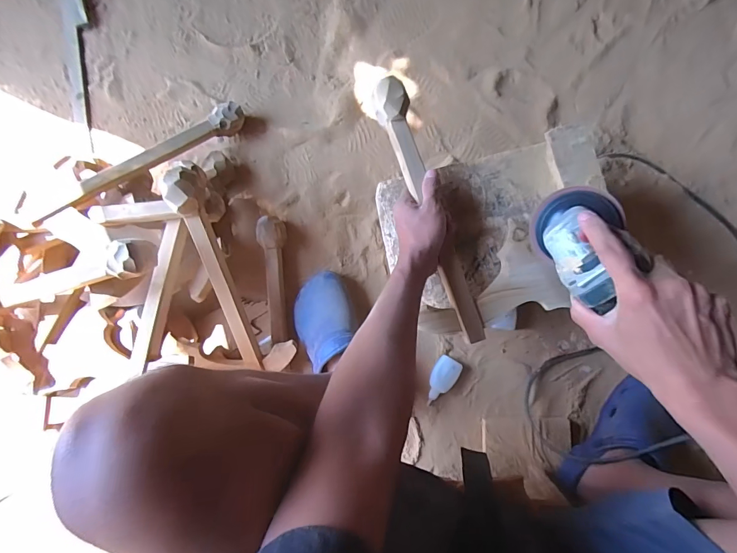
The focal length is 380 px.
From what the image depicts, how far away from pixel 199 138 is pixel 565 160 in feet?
1.990

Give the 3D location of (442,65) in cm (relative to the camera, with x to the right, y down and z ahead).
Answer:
(14.6, -41.5, 74.6)

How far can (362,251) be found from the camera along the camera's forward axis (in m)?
0.724

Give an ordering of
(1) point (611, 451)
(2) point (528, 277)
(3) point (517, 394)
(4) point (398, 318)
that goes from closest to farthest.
(4) point (398, 318), (2) point (528, 277), (1) point (611, 451), (3) point (517, 394)

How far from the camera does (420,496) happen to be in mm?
434

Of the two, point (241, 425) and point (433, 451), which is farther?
point (433, 451)

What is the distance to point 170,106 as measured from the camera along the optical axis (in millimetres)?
740

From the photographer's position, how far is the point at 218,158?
0.690m

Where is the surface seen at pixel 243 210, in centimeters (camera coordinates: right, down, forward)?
(-23.9, -12.6, 72.8)

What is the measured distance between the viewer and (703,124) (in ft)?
2.345

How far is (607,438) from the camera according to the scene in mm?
605

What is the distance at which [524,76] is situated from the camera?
739 mm

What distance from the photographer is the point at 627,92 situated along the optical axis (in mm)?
724

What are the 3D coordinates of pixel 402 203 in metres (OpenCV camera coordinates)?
(0.046, -0.098, 0.506)

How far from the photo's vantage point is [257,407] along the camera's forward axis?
0.317 m

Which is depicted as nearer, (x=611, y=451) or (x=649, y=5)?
(x=611, y=451)

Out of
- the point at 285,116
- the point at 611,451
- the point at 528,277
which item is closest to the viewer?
the point at 528,277

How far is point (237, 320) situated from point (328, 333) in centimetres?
14.6

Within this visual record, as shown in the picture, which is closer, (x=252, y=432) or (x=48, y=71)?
(x=252, y=432)

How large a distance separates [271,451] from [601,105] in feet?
2.681

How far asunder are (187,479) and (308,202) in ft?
1.841

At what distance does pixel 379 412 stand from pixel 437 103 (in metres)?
0.630

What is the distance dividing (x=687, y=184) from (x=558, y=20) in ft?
1.311
